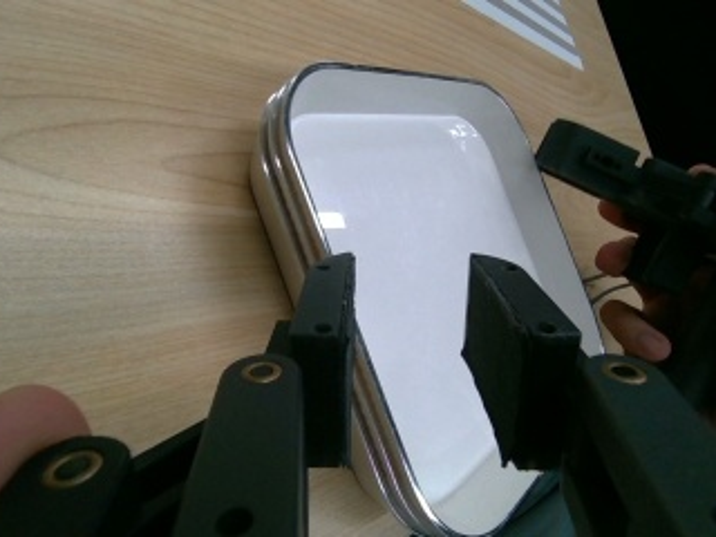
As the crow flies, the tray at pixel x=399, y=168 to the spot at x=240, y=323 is 102 mm.
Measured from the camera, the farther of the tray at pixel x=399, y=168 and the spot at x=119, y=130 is the tray at pixel x=399, y=168.
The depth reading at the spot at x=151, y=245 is 130 mm.
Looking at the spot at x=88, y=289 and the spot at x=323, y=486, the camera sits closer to the spot at x=88, y=289.
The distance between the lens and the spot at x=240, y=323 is 142 mm.
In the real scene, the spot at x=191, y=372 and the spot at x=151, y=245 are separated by 35 mm, point to point.
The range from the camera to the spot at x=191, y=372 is 128 mm.
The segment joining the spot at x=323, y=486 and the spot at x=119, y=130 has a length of 116 mm.
